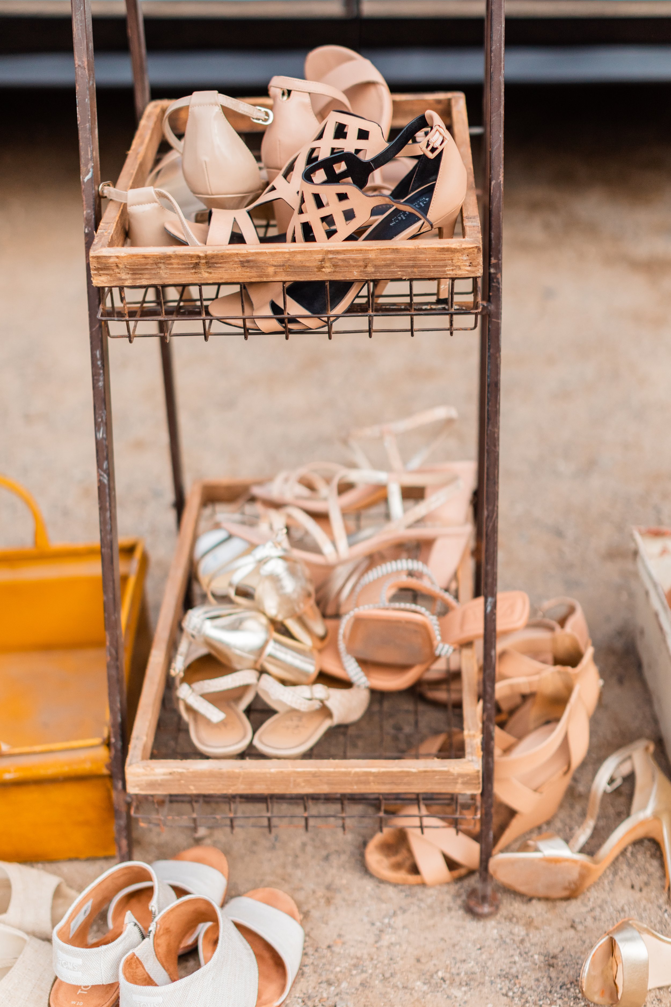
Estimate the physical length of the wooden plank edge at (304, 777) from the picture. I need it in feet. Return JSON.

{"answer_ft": 0.9}

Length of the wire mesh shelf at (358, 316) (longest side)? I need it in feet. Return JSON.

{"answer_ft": 1.0}

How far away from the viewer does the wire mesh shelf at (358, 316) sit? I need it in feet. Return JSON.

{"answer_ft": 3.9}

